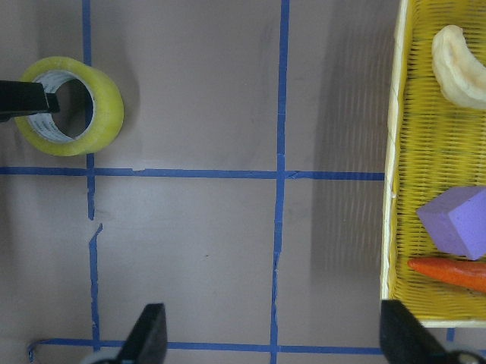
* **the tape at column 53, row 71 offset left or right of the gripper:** left: 0.228 m
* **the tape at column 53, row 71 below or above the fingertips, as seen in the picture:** above
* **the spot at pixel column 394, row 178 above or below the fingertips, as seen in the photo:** above
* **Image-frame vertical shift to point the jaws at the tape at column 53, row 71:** up
